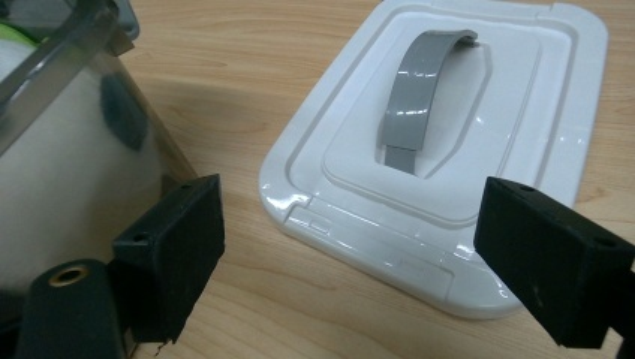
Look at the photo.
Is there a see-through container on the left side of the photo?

Yes, part of a see-through container is visible on the left.

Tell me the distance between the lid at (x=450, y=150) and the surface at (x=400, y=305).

about 9.4 centimeters

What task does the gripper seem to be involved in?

It seems to be handling a container's lid, perhaps about to pick it up or having just put it down.

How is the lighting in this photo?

The lighting is somewhat dim, with bright reflections on the shiny white surface.

